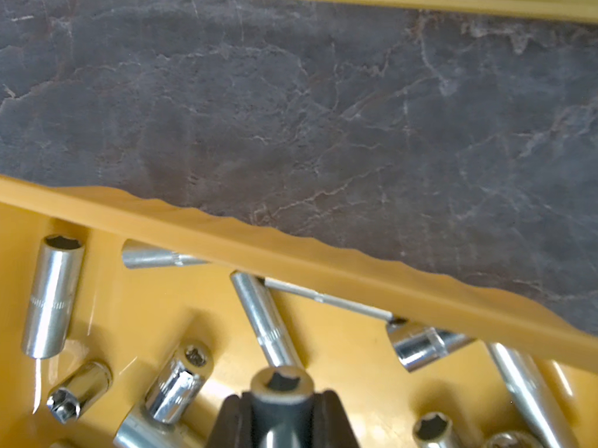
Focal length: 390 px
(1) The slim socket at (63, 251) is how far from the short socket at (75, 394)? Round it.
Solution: 5 centimetres
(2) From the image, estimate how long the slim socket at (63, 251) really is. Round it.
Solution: 5 centimetres
